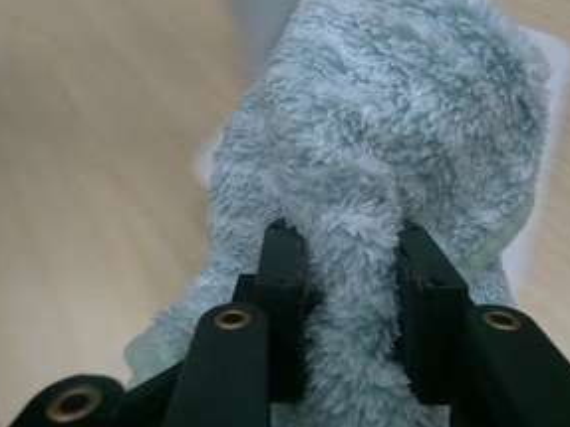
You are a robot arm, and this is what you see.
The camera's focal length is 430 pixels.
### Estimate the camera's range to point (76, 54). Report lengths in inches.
9.6

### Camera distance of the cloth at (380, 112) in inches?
3.6

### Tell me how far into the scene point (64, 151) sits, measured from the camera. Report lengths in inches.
7.8

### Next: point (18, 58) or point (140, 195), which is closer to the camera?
point (140, 195)

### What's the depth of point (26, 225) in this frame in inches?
6.9

